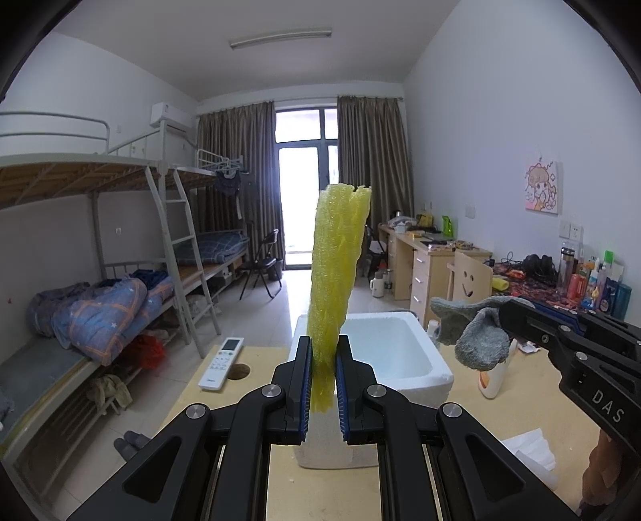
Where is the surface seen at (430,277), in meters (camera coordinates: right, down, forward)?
(0.762, -0.013, 1.622)

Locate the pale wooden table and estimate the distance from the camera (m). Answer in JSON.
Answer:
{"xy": [487, 417], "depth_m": 0.300}

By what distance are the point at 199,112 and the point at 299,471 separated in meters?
4.606

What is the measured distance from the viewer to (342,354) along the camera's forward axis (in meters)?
0.100

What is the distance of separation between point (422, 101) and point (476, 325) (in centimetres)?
341.9

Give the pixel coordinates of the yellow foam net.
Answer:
(337, 281)

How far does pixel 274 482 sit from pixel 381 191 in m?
3.606

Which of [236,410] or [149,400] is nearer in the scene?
[236,410]

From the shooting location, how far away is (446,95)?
5.755ft

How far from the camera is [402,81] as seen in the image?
9.187ft

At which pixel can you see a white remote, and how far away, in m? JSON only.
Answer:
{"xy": [221, 364], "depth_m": 0.465}

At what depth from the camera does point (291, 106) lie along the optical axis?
311.0cm

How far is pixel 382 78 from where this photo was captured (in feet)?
9.096

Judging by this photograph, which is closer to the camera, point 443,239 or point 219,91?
point 443,239

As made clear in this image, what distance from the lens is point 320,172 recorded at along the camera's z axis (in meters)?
3.485

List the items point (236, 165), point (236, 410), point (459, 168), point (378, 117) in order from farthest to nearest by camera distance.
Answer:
point (378, 117) > point (236, 165) > point (459, 168) > point (236, 410)

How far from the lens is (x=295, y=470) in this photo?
25.9 cm

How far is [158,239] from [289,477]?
324.1cm

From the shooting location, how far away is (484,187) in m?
1.542

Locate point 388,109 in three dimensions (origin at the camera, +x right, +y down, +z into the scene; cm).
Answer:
(100.4, -256.2, 299.7)
